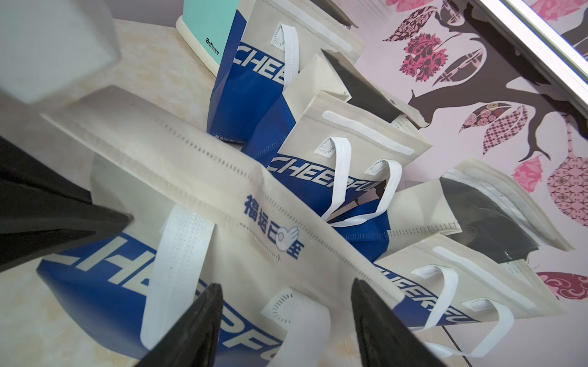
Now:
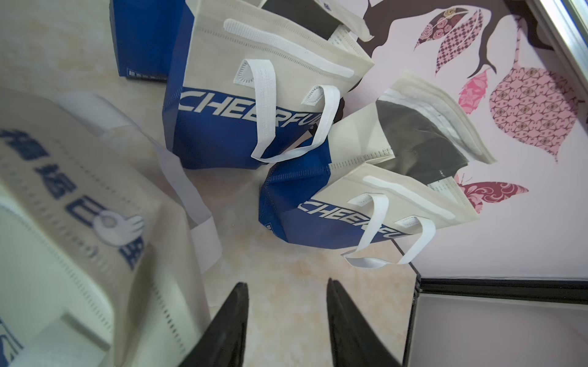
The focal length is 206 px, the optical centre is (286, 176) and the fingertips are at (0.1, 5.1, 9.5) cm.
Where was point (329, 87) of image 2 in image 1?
[393, 161]
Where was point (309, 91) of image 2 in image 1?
[373, 163]
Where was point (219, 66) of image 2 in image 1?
[308, 140]
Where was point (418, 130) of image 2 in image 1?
[477, 207]
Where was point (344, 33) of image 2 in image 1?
[404, 120]
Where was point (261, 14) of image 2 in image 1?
[350, 108]
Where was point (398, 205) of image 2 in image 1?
[466, 283]
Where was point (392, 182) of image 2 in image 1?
[463, 256]
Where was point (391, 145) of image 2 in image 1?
[457, 219]
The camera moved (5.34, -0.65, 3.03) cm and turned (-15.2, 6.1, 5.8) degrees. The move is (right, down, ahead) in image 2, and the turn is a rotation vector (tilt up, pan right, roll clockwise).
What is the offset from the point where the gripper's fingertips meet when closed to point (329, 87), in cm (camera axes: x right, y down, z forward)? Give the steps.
Match in image 1: (393, 161)
Lens distortion: small
With the camera's turn undone = (393, 161) rotated by (15.2, -6.1, -5.8) degrees = (367, 96)
Disparity in x = 367 - 329 = 38 px
Pixels from centre = 367 - 286 = 81 px
Depth = (focal length * move right - pixels from centre * move ahead) / disparity = (206 * 5.34 - 81 * 3.03) / 38 = (1100.04 - 245.43) / 38 = 854.61 / 38 = 22.5 cm
Right of the camera ≈ 4.7 cm
Down from the camera ≈ -9.1 cm
Offset = (right, down, depth) - fingertips = (4.7, -9.1, 22.5) - (0.1, 5.1, 9.5) = (4.6, -14.2, 13.0) cm
Between the fingers? no
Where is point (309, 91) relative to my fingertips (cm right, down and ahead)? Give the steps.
Match in image 1: (373, 163)
Lens distortion: small
With the camera's turn undone = (373, 163) rotated by (15.2, -6.1, -5.8) degrees = (348, 99)
Disparity in x = 348 - 309 = 39 px
Pixels from centre = 348 - 286 = 62 px
Depth = (focal length * move right - pixels from centre * move ahead) / disparity = (206 * 5.34 - 62 * 3.03) / 39 = (1100.04 - 187.86) / 39 = 912.18 / 39 = 23.4 cm
Right of the camera ≈ 2.6 cm
Down from the camera ≈ -9.0 cm
Offset = (right, down, depth) - fingertips = (2.6, -9.0, 23.4) - (0.1, 5.1, 9.5) = (2.5, -14.1, 13.9) cm
Between the fingers? no
